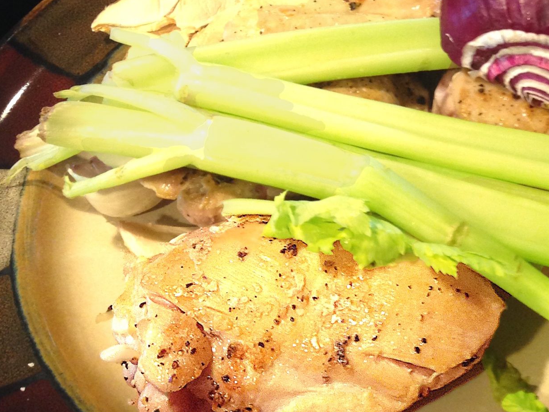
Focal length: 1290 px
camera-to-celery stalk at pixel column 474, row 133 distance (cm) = 42.6
